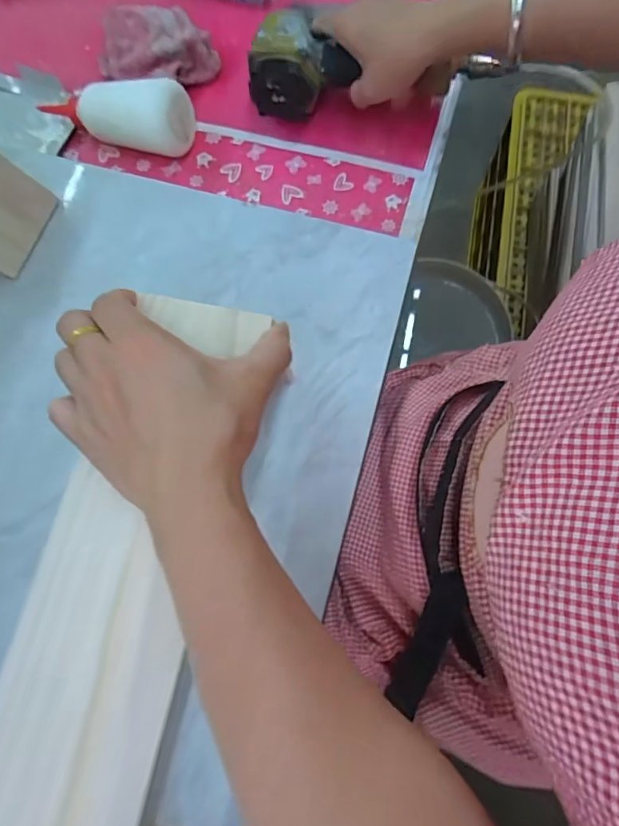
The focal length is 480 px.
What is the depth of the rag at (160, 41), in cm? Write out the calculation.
Endpoints: (101, 54), (221, 62)
True size ≈ 12.8 cm
Size in pixels = √((221 − 101)² + (62 − 54)²) = 120 px
Distance from the camera = focal length × true size / size in pixels = 480 × 12.8 / 120 = 51.2 cm
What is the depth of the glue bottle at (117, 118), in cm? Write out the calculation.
Endpoints: (39, 105), (195, 136)
True size ≈ 15.6 cm
Size in pixels = √((195 − 39)² + (136 − 105)²) = 159 px
Distance from the camera = focal length × true size / size in pixels = 480 × 15.6 / 159 = 47.1 cm
